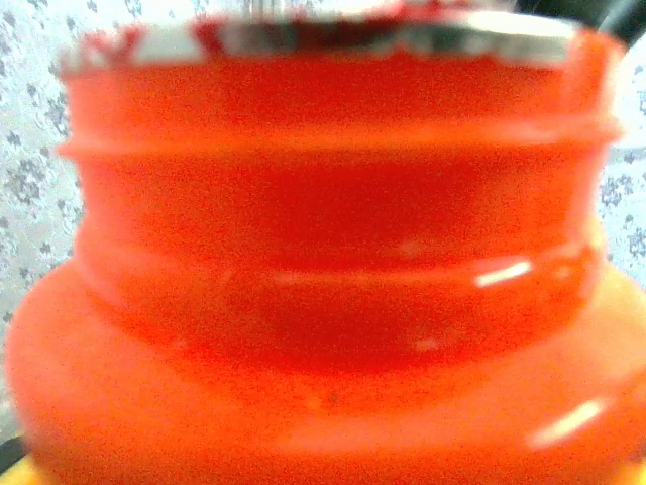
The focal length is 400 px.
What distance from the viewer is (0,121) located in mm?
399

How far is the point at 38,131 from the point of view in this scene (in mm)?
431

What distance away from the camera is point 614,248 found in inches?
23.15

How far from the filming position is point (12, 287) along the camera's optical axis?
44.7 centimetres

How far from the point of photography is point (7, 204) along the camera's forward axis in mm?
423

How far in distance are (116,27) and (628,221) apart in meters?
0.737

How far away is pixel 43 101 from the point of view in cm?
42.9

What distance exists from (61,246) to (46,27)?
9.61 inches

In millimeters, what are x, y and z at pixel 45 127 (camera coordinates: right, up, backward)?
(-315, 129, -437)

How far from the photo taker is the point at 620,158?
544 mm

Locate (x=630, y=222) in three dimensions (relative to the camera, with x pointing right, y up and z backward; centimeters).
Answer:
(43.8, 2.9, -56.7)

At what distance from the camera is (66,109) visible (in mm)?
451

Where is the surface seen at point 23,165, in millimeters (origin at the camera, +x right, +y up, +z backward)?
(-331, 85, -426)

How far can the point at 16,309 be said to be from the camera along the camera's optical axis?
17.94 inches
